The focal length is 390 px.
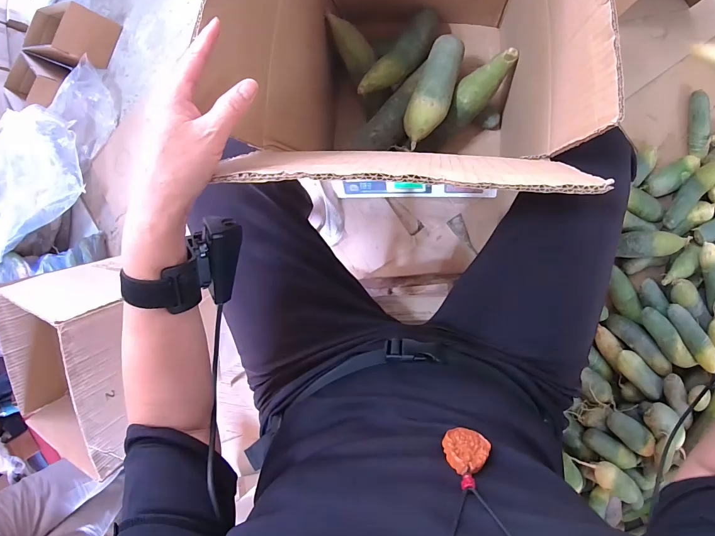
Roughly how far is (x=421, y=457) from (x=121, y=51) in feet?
4.46

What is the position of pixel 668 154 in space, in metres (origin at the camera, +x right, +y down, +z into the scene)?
(0.723, -0.260, 0.666)

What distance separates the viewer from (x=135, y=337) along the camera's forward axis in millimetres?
255

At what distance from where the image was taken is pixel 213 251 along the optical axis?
29.5cm

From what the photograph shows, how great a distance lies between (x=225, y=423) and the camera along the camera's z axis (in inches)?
41.98

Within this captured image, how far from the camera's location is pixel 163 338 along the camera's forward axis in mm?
252

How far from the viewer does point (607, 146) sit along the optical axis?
331mm

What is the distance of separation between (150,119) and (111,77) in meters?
1.04

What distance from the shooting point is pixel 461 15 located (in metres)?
0.58

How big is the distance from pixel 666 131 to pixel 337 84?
76.4cm

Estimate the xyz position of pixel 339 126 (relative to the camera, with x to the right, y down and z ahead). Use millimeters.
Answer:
(-39, -263, 694)

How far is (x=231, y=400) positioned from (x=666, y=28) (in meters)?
1.58

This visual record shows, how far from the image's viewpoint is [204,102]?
0.869ft

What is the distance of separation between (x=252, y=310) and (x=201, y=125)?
0.757 feet

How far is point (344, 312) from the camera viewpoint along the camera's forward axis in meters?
0.44

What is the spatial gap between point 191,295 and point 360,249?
0.59 metres

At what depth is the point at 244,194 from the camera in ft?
1.32

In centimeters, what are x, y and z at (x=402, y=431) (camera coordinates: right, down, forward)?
(3.2, 12.7, 28.2)
